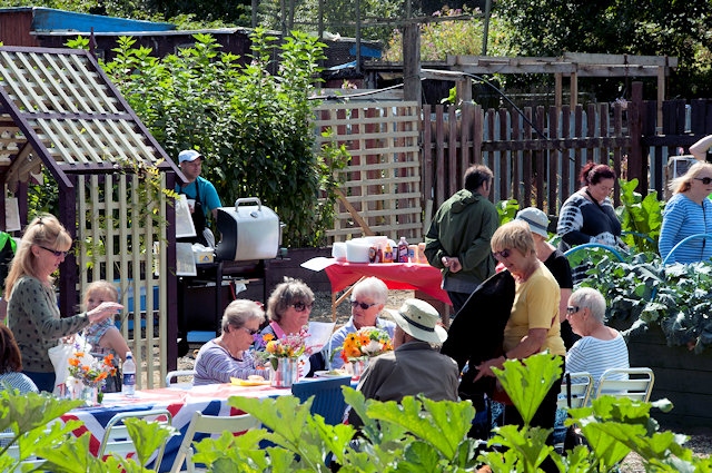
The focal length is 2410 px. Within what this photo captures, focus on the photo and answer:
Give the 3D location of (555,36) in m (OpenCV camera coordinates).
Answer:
(3.91, -3.92, 47.19)

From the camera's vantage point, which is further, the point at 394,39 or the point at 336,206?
the point at 394,39

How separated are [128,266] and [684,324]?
4.09m

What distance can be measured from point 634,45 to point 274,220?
28.9 metres

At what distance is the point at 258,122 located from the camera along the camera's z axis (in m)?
23.2

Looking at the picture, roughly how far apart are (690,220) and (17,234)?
5411 mm

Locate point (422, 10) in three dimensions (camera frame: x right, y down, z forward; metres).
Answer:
(2.19, -7.49, 79.94)

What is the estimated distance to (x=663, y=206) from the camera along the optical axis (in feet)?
64.2

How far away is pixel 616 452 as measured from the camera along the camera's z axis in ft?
8.48

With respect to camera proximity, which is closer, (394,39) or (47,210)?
(47,210)

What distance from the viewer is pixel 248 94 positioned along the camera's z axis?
23.2 m

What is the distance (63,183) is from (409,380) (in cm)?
494

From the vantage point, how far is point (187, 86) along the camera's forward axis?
22.4 metres

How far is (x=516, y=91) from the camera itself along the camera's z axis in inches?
1834

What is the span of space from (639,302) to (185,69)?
9.69m

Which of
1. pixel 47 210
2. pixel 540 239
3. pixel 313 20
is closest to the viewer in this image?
pixel 540 239

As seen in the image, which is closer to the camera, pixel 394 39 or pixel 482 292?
pixel 482 292

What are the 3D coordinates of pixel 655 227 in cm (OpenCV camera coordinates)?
(230, -7, 1852)

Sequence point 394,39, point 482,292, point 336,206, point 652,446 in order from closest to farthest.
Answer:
point 652,446, point 482,292, point 336,206, point 394,39

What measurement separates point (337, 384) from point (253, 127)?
42.4 ft

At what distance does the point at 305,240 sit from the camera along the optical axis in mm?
24422

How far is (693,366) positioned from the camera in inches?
547

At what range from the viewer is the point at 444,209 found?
1595 centimetres
